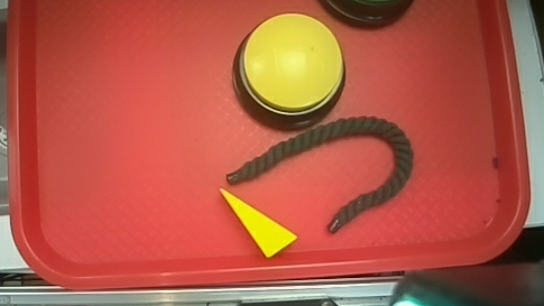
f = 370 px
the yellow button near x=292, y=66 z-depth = 0.267 m
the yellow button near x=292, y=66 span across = 0.073 m
